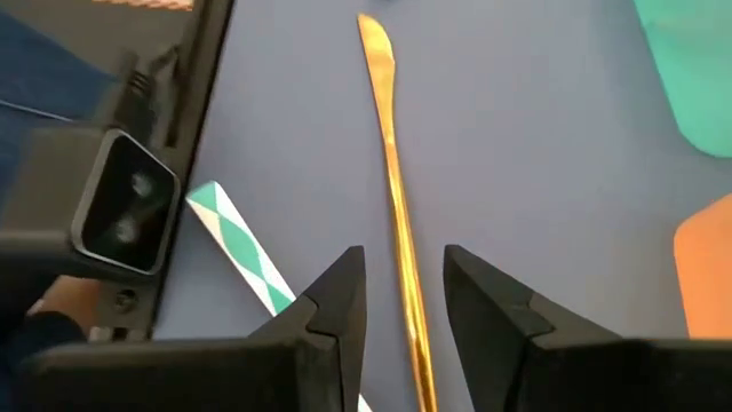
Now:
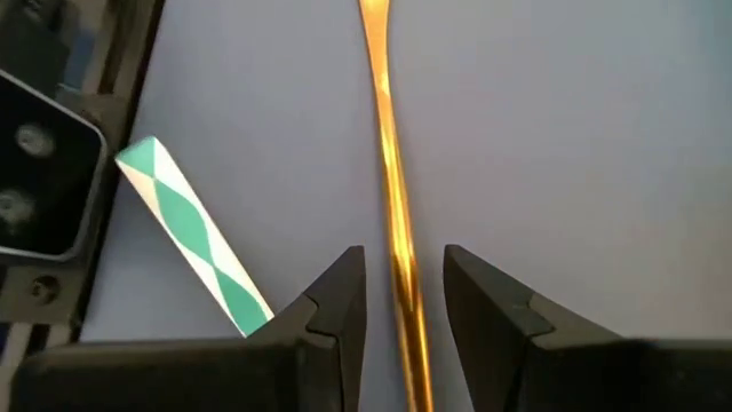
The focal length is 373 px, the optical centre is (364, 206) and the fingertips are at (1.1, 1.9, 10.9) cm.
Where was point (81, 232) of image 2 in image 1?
[161, 255]
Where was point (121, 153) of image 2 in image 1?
[190, 194]
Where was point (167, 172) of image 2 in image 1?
[227, 208]
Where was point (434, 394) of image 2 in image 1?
[436, 392]
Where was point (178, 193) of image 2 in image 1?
[236, 225]
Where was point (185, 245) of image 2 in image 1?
[243, 265]
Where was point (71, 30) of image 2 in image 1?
[154, 102]
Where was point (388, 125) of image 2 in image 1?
[395, 170]
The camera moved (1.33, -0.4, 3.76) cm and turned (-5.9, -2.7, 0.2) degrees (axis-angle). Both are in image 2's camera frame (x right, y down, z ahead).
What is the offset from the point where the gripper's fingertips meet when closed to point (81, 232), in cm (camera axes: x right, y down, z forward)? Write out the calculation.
Same point in image 1: (161, 255)
Lens distortion: small
Corrected for the turn = (161, 255) rotated by (5.9, 2.7, -0.2) degrees = (185, 216)
Shift in x = 185 − 81 = 104 px
Pixels from centre = 185 − 364 = -179 px
Depth = (focal length × move right − pixels from centre × move ahead) / shift = (373 × 1.33 − (-179) × 3.76) / 104 = (496.09 − (-673.04)) / 104 = 1169.13 / 104 = 11.2 cm
Right of the camera = (x − centre x) × depth / focal length = (81 − 364) × 11.2 / 373 = -8.5 cm
Down from the camera = (y − centre y) × depth / focal length = (232 − 206) × 11.2 / 373 = 0.8 cm
Offset = (right, down, depth) − fingertips = (-8.5, 0.8, 11.2) − (1.1, 1.9, 10.9) = (-9.6, -1.1, 0.3) cm
Is that point where the fingertips would close? no
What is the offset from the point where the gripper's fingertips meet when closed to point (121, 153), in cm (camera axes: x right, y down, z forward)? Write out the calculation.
Same point in image 1: (190, 194)
Lens distortion: small
Corrected for the turn = (190, 194) rotated by (5.9, 2.7, -0.2) degrees = (209, 156)
Shift in x = 209 − 121 = 88 px
Pixels from centre = 209 − 364 = -155 px
Depth = (focal length × move right − pixels from centre × move ahead) / shift = (373 × 1.33 − (-155) × 3.76) / 88 = (496.09 − (-582.8)) / 88 = 1078.89 / 88 = 12.3 cm
Right of the camera = (x − centre x) × depth / focal length = (121 − 364) × 12.3 / 373 = -8.0 cm
Down from the camera = (y − centre y) × depth / focal length = (153 − 206) × 12.3 / 373 = -1.7 cm
Offset = (right, down, depth) − fingertips = (-8.0, -1.7, 12.3) − (1.1, 1.9, 10.9) = (-9.1, -3.6, 1.4) cm
Is that point where the fingertips would close? no
